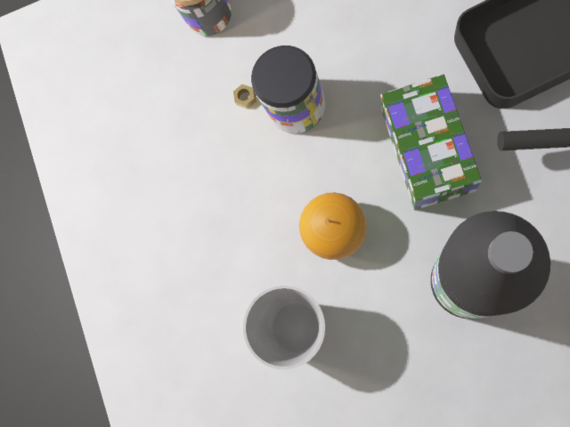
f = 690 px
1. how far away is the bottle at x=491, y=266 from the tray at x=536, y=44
42.7cm
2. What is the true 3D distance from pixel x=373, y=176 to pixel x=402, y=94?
10.9cm
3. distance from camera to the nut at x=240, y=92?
88.1cm
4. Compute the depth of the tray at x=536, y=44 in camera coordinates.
83.6cm
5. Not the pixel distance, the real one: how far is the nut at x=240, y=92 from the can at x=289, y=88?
13.4cm
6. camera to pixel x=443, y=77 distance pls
78.6cm
